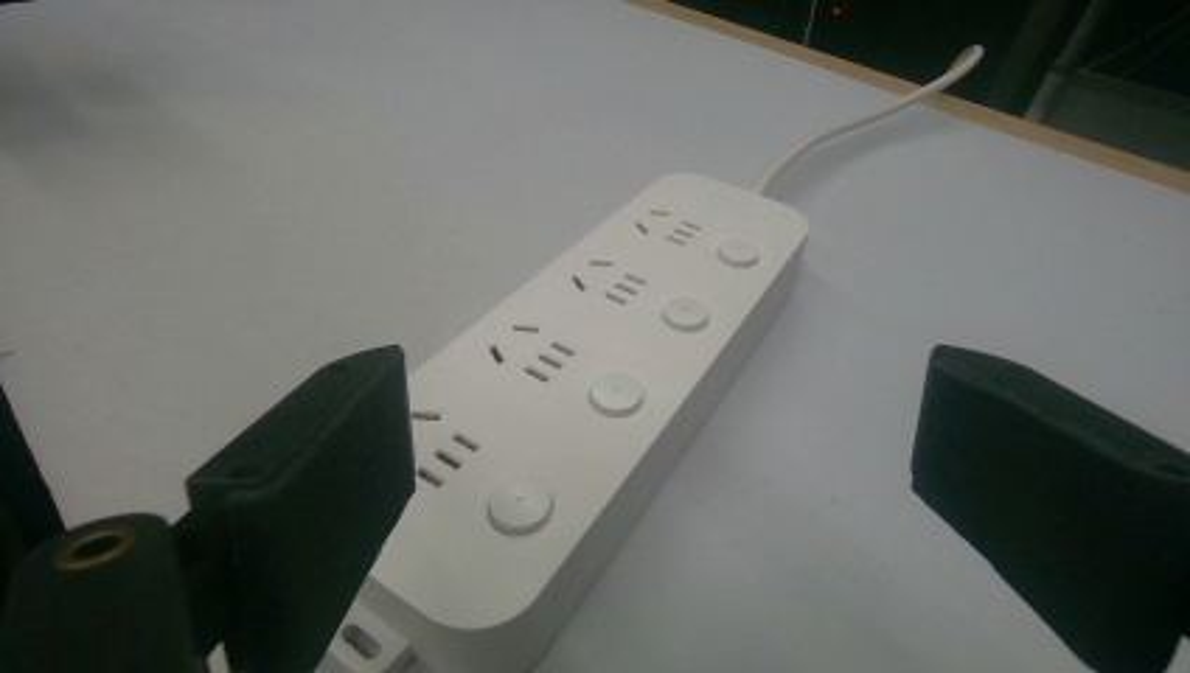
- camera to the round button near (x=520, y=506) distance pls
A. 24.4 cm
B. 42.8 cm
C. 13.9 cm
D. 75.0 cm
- C
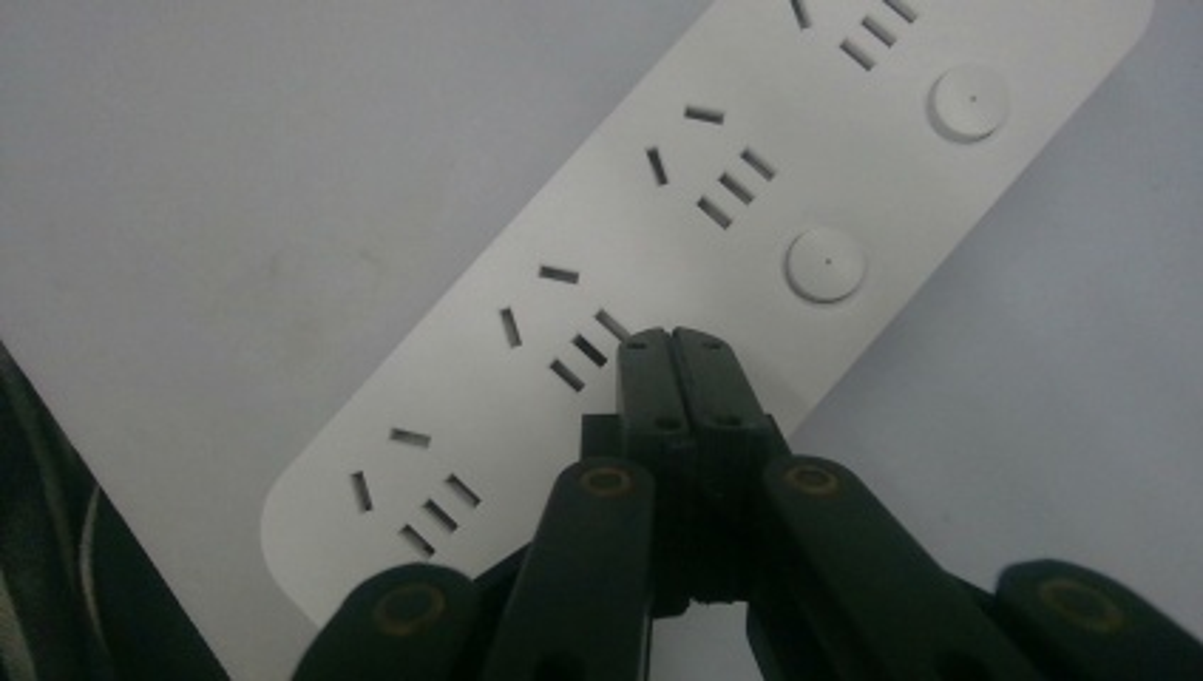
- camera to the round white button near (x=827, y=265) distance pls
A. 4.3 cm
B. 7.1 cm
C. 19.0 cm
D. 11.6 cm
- D
